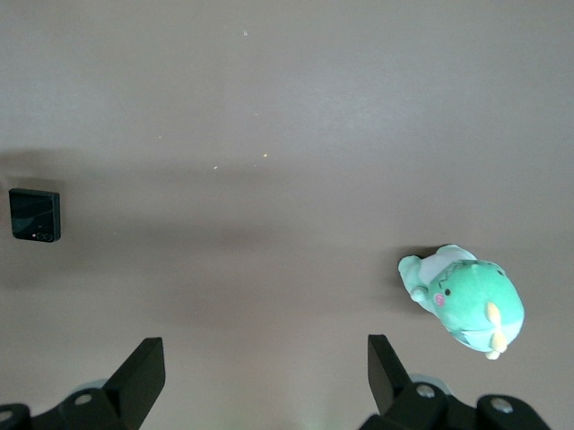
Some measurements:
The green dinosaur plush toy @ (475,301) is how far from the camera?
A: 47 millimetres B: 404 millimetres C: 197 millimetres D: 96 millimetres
B

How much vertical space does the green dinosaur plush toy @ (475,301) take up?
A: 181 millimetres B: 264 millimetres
A

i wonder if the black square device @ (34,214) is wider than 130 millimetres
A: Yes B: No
B

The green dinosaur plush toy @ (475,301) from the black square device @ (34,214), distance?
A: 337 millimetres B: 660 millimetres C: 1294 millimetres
B

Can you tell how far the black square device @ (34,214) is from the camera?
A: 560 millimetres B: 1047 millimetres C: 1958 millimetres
A

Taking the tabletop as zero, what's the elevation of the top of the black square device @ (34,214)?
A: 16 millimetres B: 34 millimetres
A

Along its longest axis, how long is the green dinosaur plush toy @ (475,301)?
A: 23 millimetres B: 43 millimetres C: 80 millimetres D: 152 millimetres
D

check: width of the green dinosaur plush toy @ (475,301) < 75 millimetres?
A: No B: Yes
A

